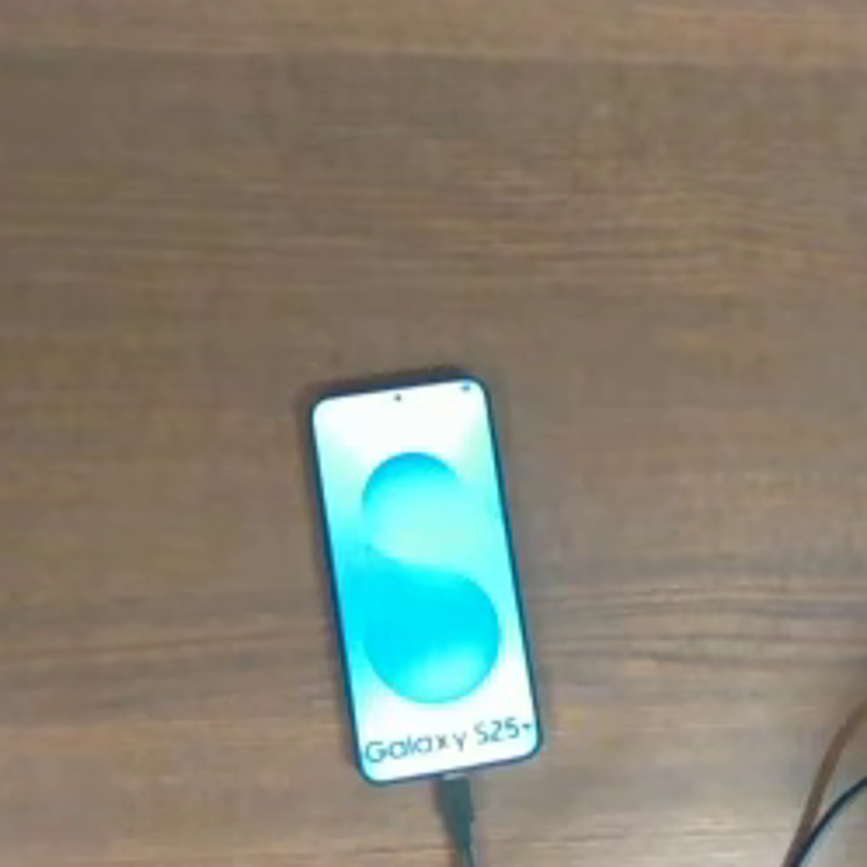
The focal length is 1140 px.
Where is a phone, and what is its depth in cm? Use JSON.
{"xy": [430, 618], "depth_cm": 46.1}
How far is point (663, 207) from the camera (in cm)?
50.4
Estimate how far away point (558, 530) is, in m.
0.48
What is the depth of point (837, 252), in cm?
51.3
